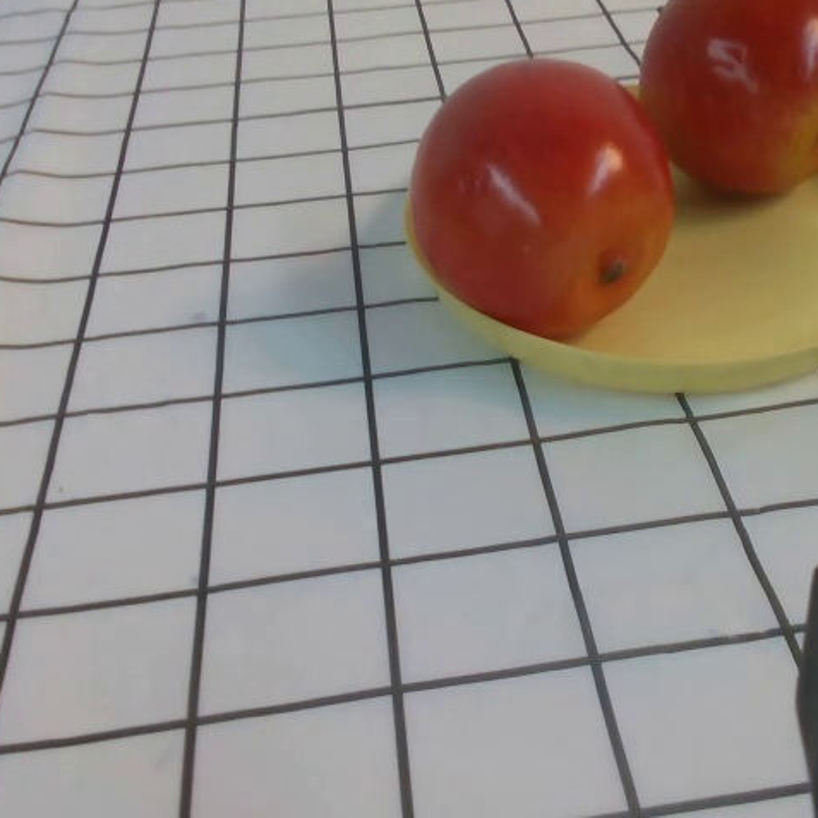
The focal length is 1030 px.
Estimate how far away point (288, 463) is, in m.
0.297
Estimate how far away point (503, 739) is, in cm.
23.0
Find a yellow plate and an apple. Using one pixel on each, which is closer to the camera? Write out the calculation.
Yellow plate: pixel (763, 290), depth ≈ 34.3 cm
Apple: pixel (542, 191), depth ≈ 27.9 cm
Compare the depths: 27.9 < 34.3
Closer to the camera: apple
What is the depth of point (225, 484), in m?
0.291
